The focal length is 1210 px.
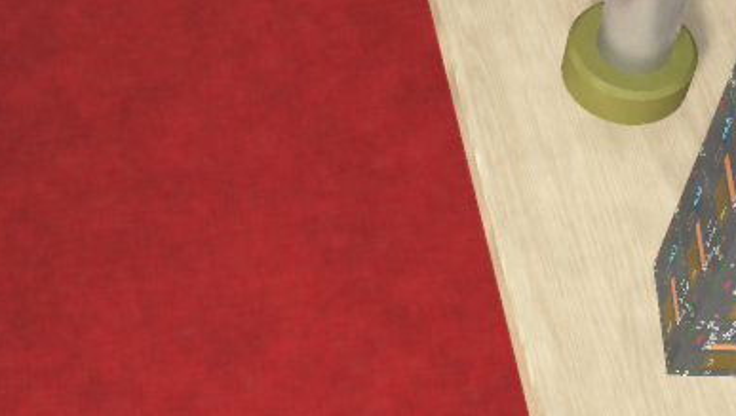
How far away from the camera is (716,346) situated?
26.01 inches

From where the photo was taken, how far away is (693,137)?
0.785m

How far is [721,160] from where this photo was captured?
58.8 cm

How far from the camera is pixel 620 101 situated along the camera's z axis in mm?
766

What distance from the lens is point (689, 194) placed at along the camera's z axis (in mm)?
649

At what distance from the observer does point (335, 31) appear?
1.671 metres

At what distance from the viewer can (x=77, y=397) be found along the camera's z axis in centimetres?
137.8
